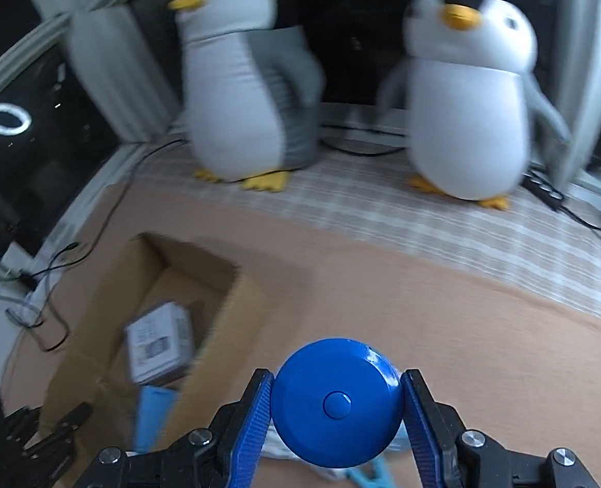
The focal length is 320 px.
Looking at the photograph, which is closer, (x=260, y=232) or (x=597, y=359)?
(x=597, y=359)

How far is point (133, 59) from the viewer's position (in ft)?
1.563

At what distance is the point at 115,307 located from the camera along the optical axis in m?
0.305

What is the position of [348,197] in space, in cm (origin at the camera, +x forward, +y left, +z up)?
(34.6, -5.2, 5.2)

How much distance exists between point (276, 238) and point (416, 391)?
0.261 metres

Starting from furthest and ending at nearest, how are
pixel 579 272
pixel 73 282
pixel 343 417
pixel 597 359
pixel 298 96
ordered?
pixel 73 282, pixel 298 96, pixel 579 272, pixel 597 359, pixel 343 417

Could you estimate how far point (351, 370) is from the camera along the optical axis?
0.102m

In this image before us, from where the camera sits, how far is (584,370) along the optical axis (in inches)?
6.49

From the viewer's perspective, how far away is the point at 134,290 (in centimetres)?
32.4

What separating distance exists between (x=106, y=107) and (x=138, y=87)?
0.286 feet

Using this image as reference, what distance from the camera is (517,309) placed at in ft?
0.709

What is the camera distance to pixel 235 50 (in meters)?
0.284

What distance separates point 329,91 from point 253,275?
28.8 cm

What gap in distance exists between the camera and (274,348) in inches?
10.34

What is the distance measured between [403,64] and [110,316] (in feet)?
1.293

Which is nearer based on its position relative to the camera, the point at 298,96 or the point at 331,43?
the point at 298,96

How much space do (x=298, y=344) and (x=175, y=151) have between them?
1.498ft

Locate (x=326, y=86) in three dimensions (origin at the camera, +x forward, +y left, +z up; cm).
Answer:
(41.8, -3.1, 22.9)

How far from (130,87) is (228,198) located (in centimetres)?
38.1

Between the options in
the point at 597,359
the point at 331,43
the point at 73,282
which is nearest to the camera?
the point at 597,359

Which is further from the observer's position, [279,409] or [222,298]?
[222,298]

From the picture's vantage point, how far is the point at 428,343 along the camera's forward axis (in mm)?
226

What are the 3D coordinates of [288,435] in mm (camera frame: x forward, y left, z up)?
(99, 6, -68)
